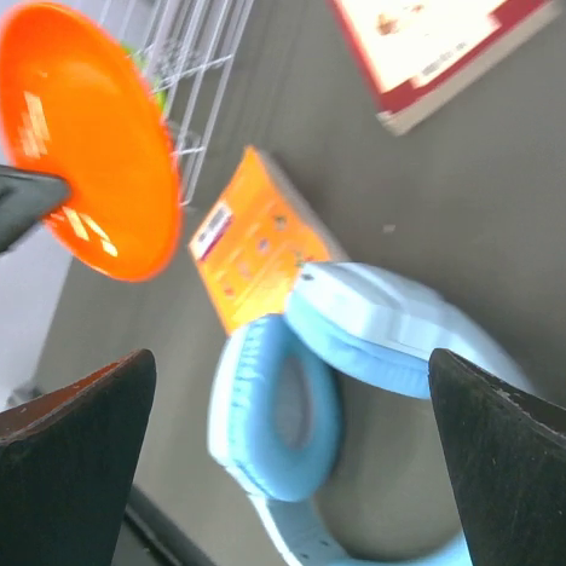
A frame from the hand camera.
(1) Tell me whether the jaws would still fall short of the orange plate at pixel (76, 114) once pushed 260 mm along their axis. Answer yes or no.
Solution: No.
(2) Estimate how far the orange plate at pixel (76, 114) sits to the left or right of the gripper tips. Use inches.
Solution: Left by 5.1 in.
